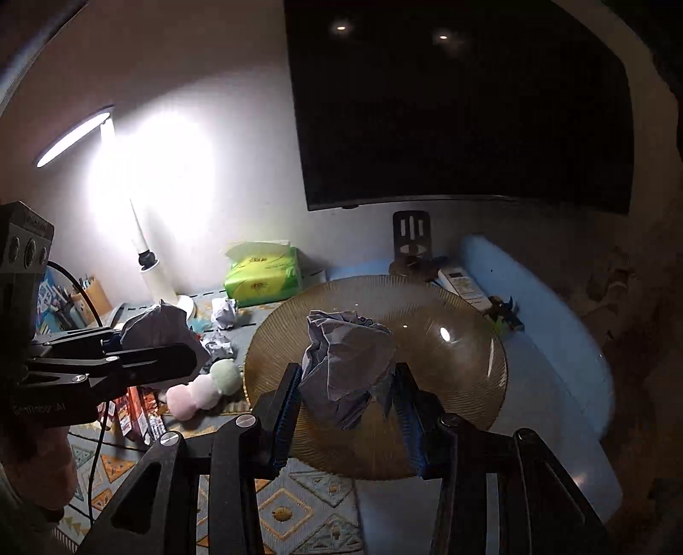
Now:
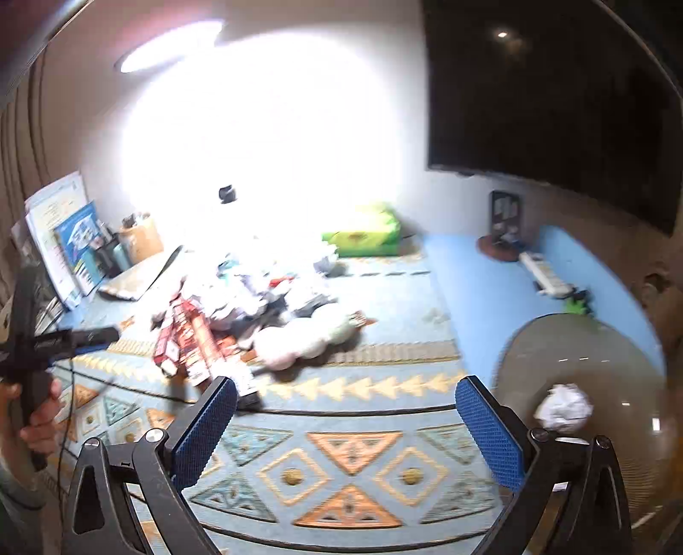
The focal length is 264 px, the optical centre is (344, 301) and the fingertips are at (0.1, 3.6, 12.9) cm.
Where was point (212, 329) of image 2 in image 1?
[139, 387]
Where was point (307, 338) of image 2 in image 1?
[203, 392]
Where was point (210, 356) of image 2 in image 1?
[137, 410]
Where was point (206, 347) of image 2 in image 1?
[135, 403]
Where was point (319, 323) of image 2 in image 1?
[213, 378]
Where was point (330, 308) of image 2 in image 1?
[222, 363]
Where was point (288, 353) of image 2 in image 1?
[190, 406]
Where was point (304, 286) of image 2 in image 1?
[210, 342]
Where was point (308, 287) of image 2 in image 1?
[213, 342]
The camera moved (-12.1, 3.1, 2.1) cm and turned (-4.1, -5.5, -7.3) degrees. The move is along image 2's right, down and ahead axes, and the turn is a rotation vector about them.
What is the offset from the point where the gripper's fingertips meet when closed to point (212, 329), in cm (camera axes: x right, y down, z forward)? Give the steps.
Same point in image 1: (139, 387)
Lens distortion: too large to triangulate
Depth by eye ≈ 30.1 cm
Right of the camera ≈ -16.6 cm
Down from the camera ≈ 3.6 cm
From the fingertips = (right, down, depth) − fingertips = (-16.6, 3.6, 30.1) − (0.1, 3.6, 12.9) = (-16.7, 0.0, 17.2) cm
Between the fingers? no
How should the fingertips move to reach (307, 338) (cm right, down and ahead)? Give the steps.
Same point in image 1: (203, 392)
Lens distortion: too large to triangulate
Depth by eye ≈ 27.9 cm
Right of the camera = (x − centre x) × depth / focal length = (307 − 344) × 27.9 / 264 = -3.9 cm
Down from the camera = (y − centre y) × depth / focal length = (338 − 301) × 27.9 / 264 = 3.9 cm
From the fingertips = (right, down, depth) − fingertips = (-3.9, 3.9, 27.9) − (0.1, 3.6, 12.9) = (-4.0, 0.3, 15.0) cm
Between the fingers? no
